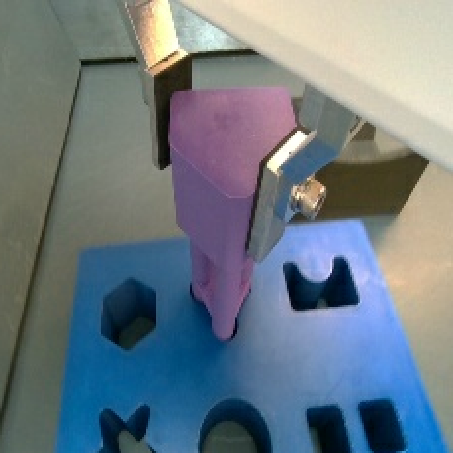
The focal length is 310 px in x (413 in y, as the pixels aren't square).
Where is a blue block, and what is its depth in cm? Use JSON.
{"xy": [319, 349], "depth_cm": 20.5}
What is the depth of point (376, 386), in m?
0.19
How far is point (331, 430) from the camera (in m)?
0.20
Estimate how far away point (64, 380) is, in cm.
20.2
